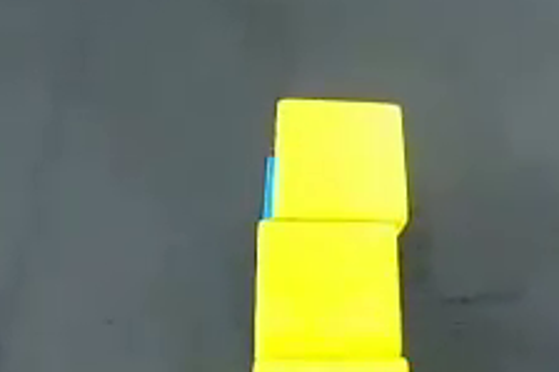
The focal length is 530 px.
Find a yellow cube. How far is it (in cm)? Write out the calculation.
Location: (338, 148)
Edge pixels: (276, 161), (406, 167)
Size in pixels = √((406 - 276)² + (167 - 161)²) = 130 px
True size ≈ 3.0 cm
Depth = focal length · true size / size in pixels = 530 · 3.0 / 130 = 12.2 cm
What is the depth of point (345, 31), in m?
0.242
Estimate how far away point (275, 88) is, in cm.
22.6
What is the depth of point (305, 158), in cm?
11.9
